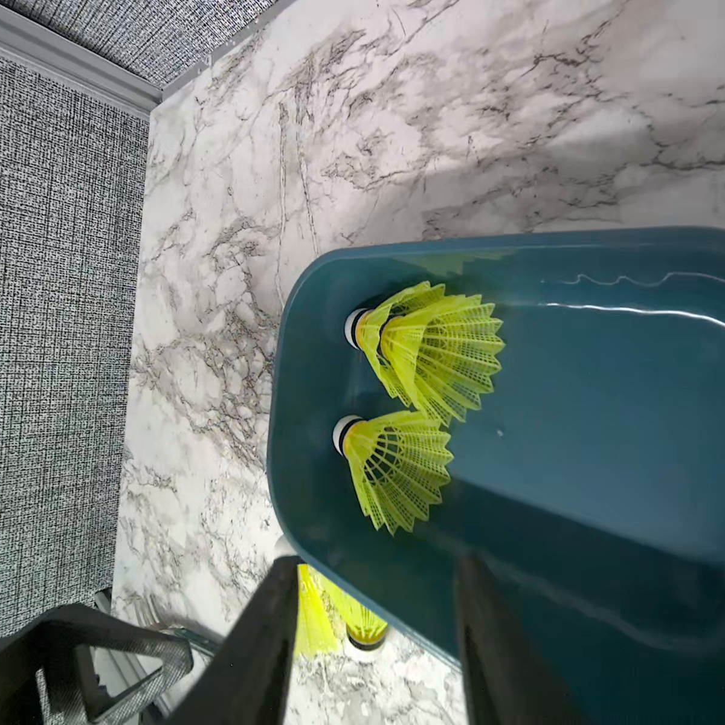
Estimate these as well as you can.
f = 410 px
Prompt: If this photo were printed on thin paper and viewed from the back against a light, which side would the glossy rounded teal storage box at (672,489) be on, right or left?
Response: left

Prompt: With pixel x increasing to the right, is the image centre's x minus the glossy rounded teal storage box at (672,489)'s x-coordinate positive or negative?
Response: negative

